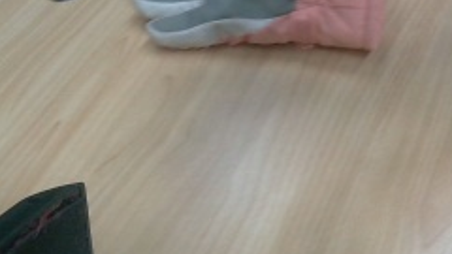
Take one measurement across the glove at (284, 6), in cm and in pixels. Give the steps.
Physical size ≈ 19.8 cm
Edges: (136, 6), (381, 6)
Size in the image = 381 − 136 = 245 px
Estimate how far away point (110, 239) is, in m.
0.272
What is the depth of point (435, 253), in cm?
24.4
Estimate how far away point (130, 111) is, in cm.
32.1
